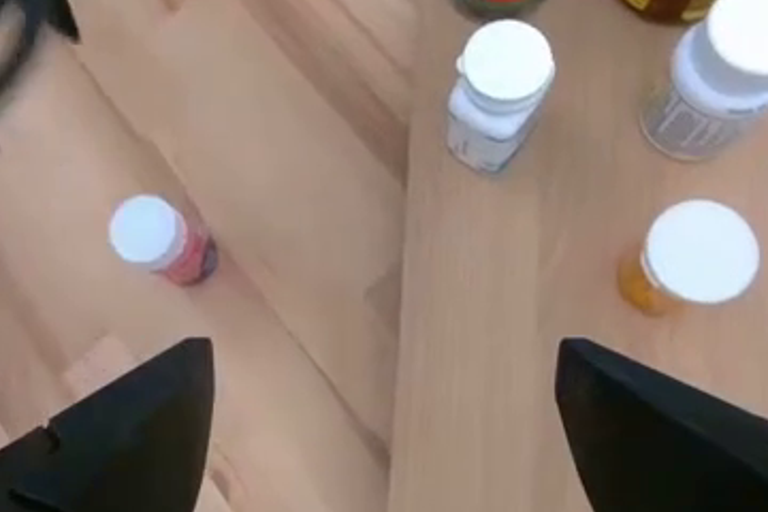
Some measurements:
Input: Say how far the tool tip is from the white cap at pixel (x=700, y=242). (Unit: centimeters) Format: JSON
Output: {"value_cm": 23.6}
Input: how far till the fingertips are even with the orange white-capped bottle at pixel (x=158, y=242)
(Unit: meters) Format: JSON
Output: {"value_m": 0.251}
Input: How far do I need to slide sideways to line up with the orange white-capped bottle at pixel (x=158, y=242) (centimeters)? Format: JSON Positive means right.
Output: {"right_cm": -10.1}
